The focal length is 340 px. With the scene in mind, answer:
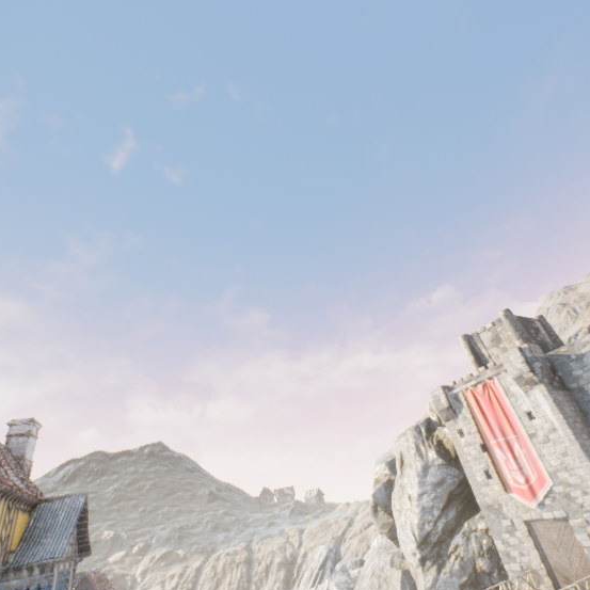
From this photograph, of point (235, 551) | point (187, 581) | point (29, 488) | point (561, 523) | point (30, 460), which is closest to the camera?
point (29, 488)

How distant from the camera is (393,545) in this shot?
38.0m

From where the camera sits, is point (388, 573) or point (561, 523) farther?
point (388, 573)

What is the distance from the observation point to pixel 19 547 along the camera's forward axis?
15.9 meters

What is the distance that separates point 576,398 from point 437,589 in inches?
763

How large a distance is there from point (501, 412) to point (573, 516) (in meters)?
7.12

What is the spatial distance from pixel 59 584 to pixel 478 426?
96.7ft

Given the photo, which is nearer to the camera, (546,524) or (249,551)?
(546,524)

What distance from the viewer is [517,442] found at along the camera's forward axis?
25.2 m

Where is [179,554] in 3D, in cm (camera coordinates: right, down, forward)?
(-2365, 5328, 6709)

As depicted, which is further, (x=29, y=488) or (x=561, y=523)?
(x=561, y=523)

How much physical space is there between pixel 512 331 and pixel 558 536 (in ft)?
51.1

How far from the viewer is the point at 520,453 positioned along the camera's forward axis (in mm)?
25023

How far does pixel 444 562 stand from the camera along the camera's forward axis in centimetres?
2873

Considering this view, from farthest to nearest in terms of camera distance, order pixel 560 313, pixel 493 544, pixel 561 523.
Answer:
pixel 560 313 → pixel 493 544 → pixel 561 523

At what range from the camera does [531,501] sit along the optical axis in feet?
78.1

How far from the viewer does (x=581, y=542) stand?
2136cm

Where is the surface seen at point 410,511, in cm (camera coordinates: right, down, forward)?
(1099, 2090, 3236)

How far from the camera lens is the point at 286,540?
6814 cm

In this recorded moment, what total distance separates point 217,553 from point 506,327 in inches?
2702

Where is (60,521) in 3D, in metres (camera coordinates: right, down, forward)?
(-12.52, 12.12, 17.32)

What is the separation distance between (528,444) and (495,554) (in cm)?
1001

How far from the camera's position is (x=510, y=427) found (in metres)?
25.8
